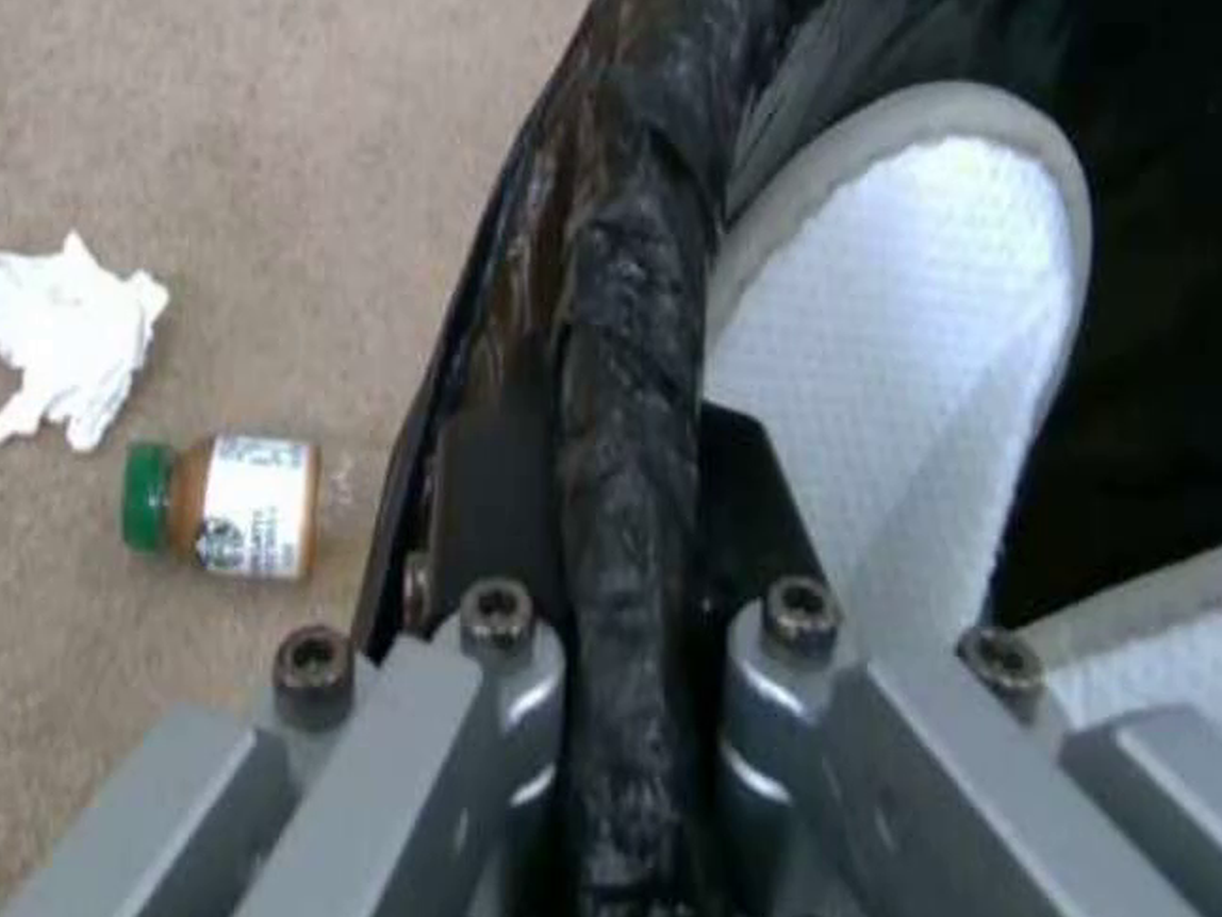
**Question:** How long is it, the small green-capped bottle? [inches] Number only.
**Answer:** 3.6

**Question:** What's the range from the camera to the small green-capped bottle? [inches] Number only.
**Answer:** 17.3

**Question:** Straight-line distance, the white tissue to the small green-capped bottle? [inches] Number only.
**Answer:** 5.2

